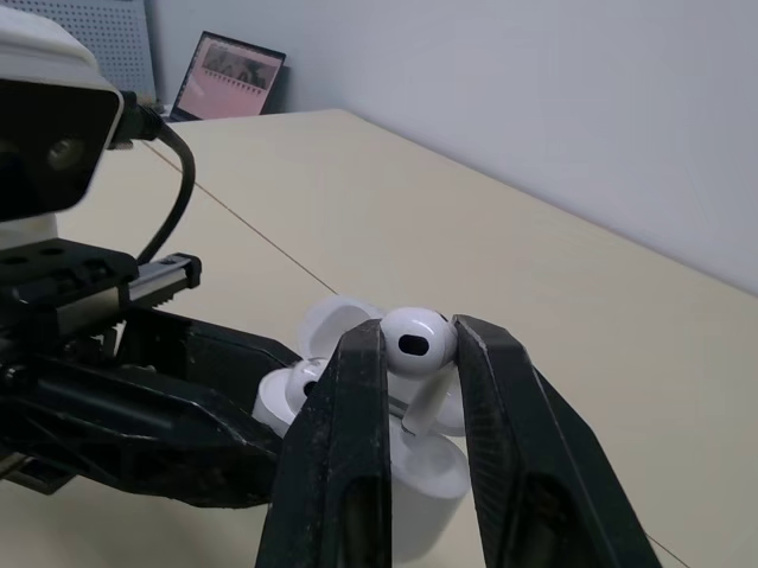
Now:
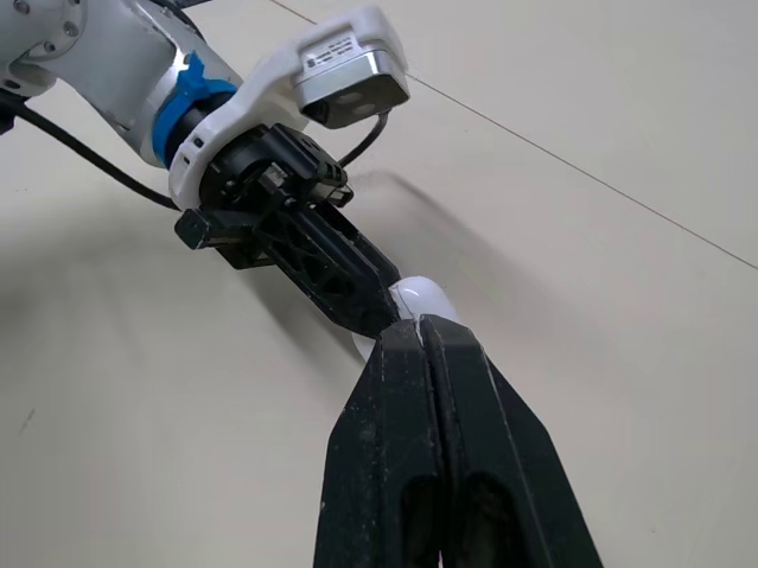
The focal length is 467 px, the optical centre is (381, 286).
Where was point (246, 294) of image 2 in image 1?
[69, 545]
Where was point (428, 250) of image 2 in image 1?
hidden
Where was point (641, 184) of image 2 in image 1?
hidden
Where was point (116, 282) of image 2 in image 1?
out of view
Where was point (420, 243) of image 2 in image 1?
hidden
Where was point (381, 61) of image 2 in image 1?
moved
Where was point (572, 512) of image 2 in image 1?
on the gripper
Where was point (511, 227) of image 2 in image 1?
hidden
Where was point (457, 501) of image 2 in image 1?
on the gripper
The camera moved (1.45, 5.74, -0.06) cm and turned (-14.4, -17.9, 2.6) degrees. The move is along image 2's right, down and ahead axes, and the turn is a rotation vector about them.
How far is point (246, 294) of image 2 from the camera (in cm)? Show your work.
Same point in image 1: (69, 545)
Lens distortion: small
Without the rotation = (69, 545) rotated by (14.4, 17.9, -2.6) degrees = (273, 393)
Disparity in y = 393 − 294 = 99 px
Pixels from centre = 393 − 286 = 107 px
Depth = (focal length × move down − pixels from centre × move ahead) / disparity = (467 × 5.74 − 107 × (-0.06)) / 99 = (2680.58 − (-6.42)) / 99 = 2687 / 99 = 27.1 cm
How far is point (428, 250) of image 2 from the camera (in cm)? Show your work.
Same point in image 1: hidden, so can't triangulate
Estimated depth ≈ 27.6 cm
